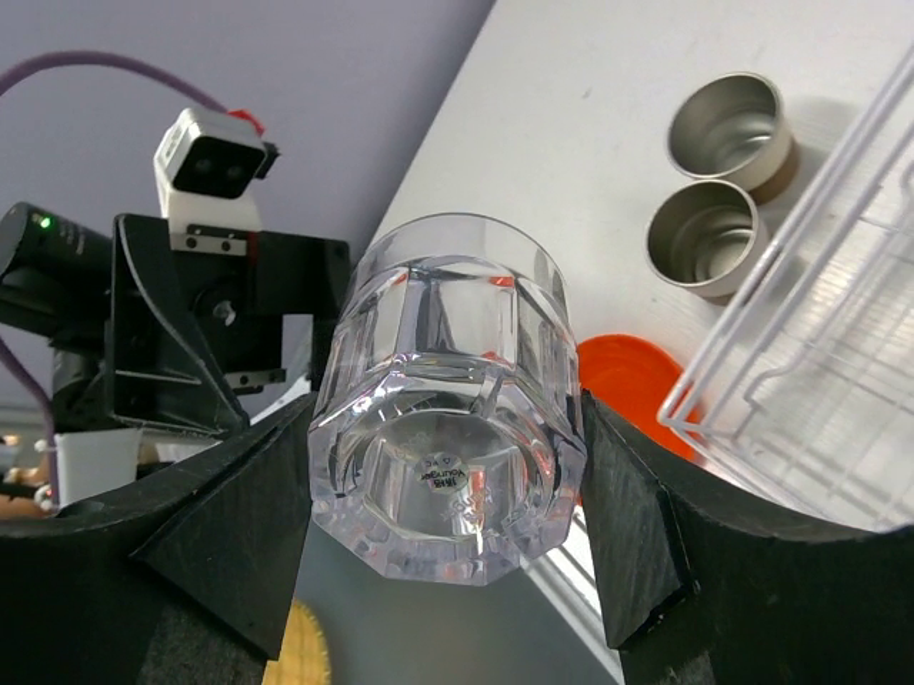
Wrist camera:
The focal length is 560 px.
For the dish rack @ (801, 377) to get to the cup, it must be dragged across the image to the left.
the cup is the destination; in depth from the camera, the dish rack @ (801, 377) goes closer
